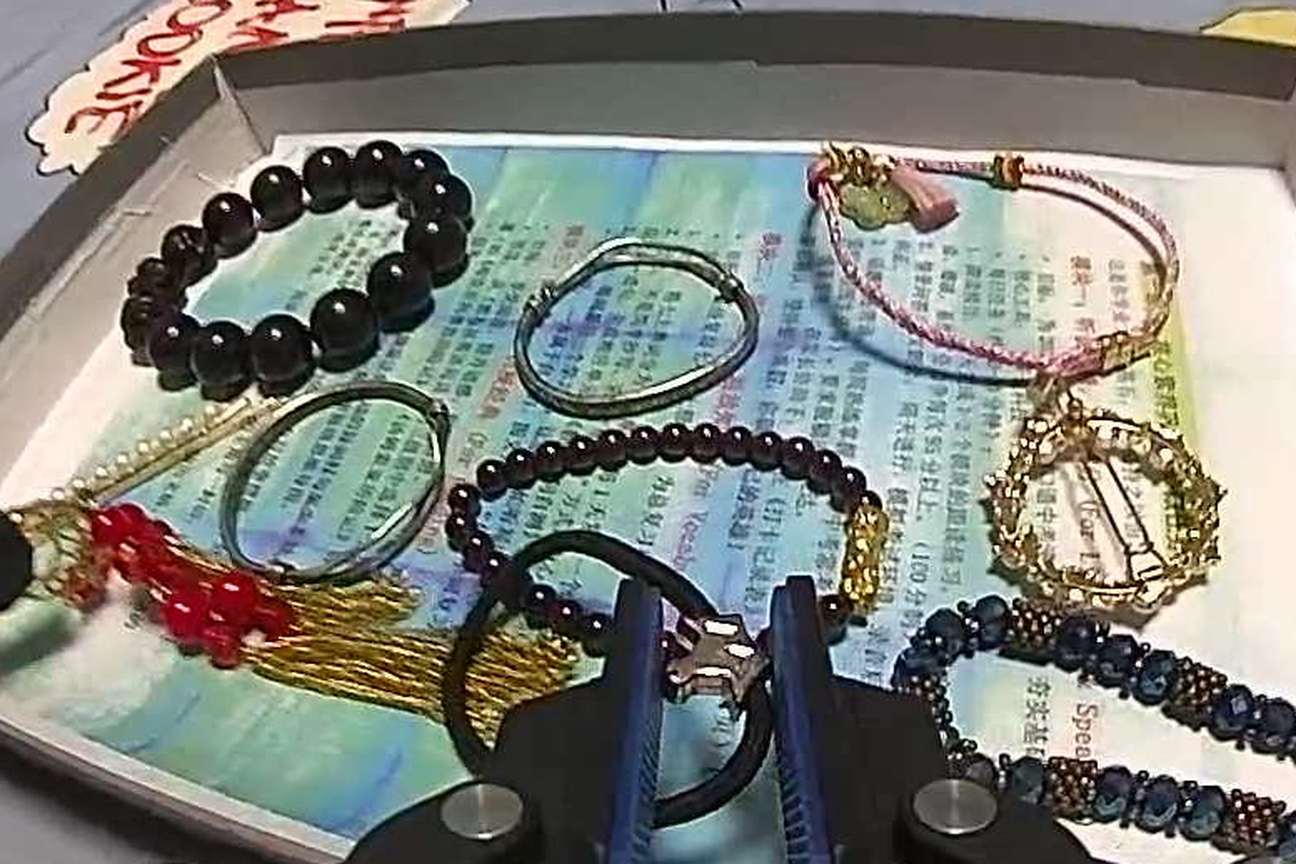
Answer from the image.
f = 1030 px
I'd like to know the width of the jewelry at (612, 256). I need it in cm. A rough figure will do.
5 cm
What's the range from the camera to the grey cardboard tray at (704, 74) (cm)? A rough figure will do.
24 cm
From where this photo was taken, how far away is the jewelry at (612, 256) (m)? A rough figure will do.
0.22 m
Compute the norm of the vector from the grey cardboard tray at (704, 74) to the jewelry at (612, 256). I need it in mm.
51 mm
